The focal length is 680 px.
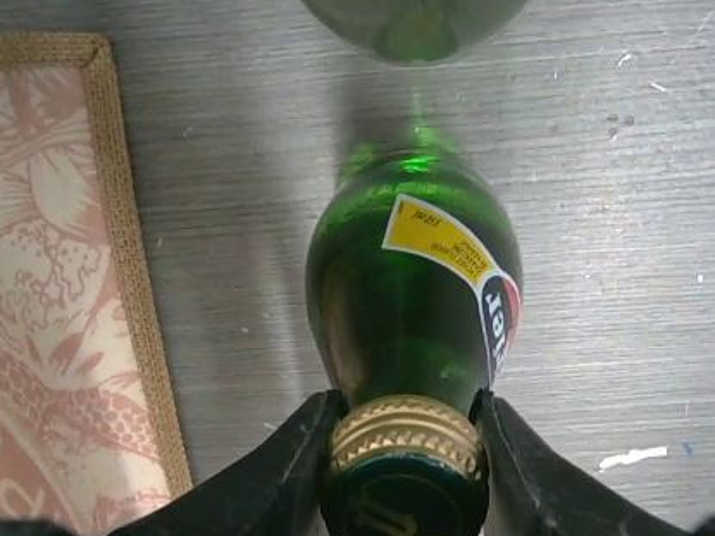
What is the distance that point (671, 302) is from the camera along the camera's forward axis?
0.279 meters

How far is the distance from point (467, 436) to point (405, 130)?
0.177 metres

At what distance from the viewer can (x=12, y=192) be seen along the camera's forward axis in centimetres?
24.7

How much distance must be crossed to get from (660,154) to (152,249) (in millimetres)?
210

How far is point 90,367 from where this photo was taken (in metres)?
0.291

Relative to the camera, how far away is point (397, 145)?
0.881ft

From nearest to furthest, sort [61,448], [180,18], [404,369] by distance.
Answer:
[404,369] < [61,448] < [180,18]

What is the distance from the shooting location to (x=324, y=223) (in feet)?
0.649

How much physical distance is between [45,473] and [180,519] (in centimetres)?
16.7

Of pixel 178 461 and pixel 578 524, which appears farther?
pixel 178 461

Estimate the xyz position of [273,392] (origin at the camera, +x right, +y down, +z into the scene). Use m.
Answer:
(-0.038, 0.057, 0.310)

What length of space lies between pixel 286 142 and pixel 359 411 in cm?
17.6

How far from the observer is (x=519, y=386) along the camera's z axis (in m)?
0.298

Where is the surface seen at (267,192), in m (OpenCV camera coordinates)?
(-0.035, -0.030, 0.279)

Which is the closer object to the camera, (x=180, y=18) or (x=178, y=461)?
(x=180, y=18)

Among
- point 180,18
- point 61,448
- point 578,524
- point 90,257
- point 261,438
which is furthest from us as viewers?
point 261,438

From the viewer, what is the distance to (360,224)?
0.579 ft

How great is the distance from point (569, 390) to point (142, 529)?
0.253 meters

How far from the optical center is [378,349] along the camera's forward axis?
5.52 inches

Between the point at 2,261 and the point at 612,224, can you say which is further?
the point at 612,224

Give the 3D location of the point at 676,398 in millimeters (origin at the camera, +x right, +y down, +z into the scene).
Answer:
(146, 60, 294)

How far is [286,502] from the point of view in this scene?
0.291ft

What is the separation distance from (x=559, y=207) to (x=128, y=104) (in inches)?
6.81
